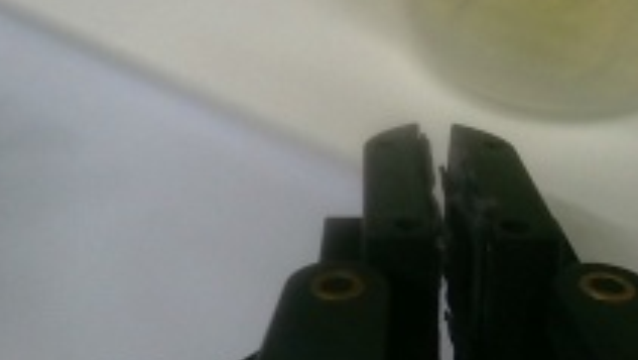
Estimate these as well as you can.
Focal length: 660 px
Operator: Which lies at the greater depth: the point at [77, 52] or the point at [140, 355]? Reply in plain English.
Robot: The point at [77, 52].
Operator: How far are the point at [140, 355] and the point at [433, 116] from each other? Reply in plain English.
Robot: I get 3.3 inches.
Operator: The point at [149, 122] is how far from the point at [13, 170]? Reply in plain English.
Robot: Roughly 1.6 inches in a straight line.
